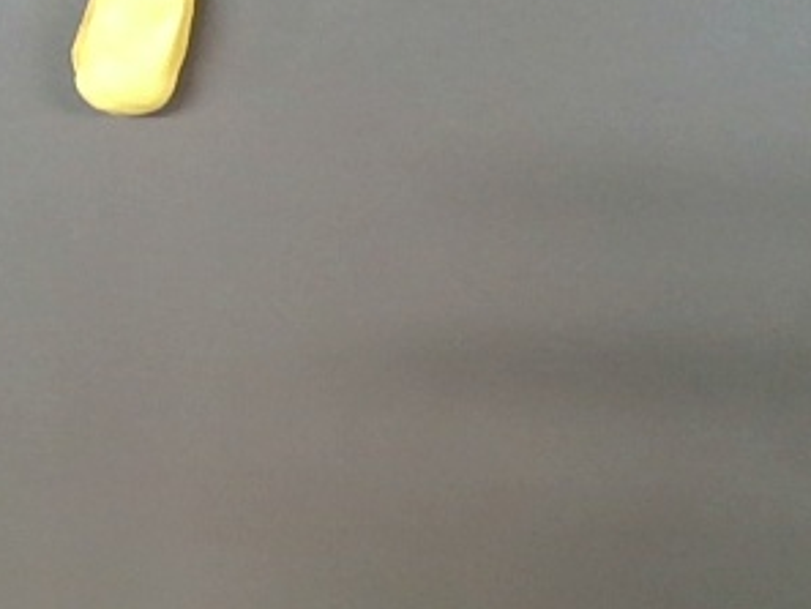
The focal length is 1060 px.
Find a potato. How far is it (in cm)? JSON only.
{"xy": [132, 25], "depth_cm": 54.3}
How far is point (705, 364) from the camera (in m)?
0.624
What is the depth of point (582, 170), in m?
0.599
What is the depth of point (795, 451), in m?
0.635
